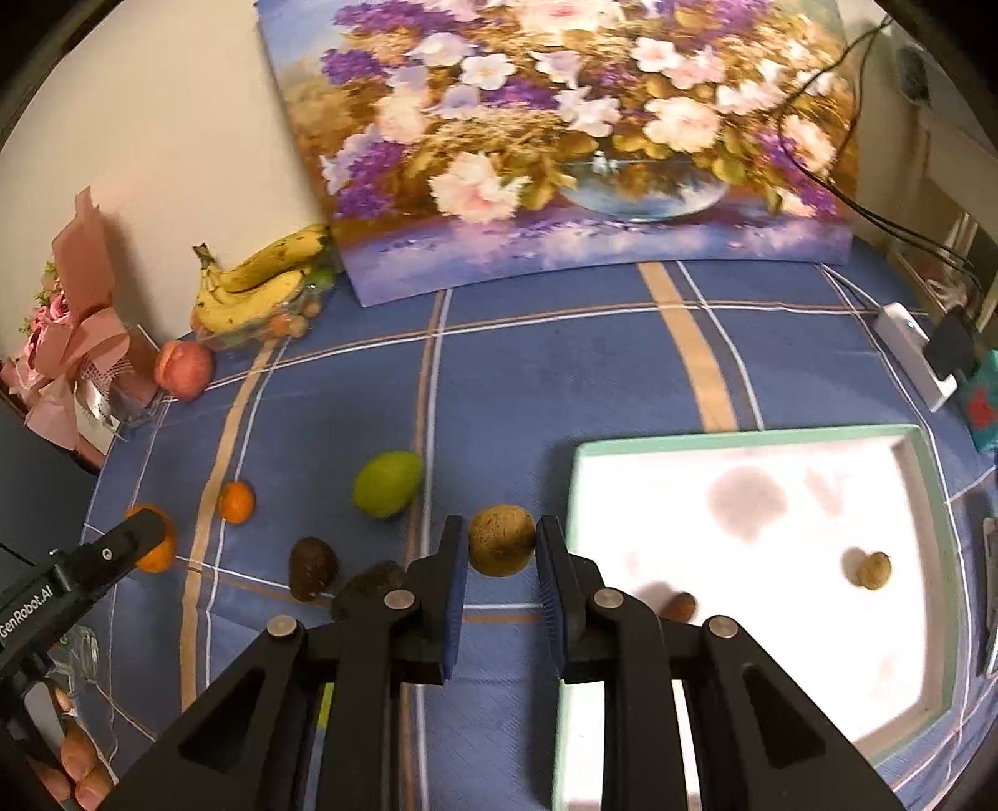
- the small brown fruit located at x=500, y=533 range from camera (m): 0.12
- the large green fruit located at x=390, y=480 range from camera (m): 0.23
- the large green fruit located at x=390, y=480 measured width (m): 0.04
